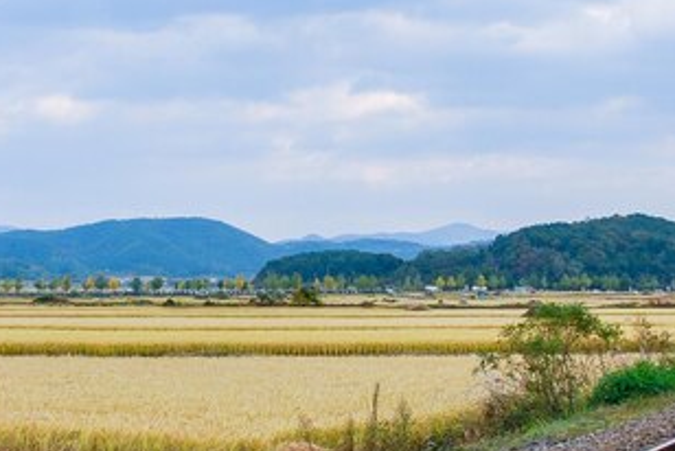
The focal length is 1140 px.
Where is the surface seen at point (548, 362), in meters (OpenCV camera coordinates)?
(4.45, 2.89, 23.91)

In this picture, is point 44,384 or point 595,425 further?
point 44,384

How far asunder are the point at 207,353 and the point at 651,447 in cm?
3197

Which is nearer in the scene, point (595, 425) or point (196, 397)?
point (595, 425)

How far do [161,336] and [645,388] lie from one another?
30718 mm

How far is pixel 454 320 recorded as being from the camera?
72.0m

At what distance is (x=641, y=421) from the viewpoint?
17773mm

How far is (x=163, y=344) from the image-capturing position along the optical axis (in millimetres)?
45575

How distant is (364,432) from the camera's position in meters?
19.0

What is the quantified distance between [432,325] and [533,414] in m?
41.8

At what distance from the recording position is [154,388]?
27.5 meters

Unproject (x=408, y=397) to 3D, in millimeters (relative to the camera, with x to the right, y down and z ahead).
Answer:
(1586, 3832, 25176)

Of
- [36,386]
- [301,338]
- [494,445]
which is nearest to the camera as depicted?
[494,445]

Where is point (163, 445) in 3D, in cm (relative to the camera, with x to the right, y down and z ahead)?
(-287, 363, 1850)

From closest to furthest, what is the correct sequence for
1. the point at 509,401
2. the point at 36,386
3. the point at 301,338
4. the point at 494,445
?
the point at 494,445 < the point at 509,401 < the point at 36,386 < the point at 301,338

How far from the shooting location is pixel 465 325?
64.1 meters

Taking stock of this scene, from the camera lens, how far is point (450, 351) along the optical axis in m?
45.3

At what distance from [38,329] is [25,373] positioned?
26.0 meters

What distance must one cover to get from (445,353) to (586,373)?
19.1 metres

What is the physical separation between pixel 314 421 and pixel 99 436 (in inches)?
156

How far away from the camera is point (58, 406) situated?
23704 mm

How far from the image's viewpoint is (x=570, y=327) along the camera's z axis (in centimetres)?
2462

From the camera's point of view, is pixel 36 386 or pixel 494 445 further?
pixel 36 386
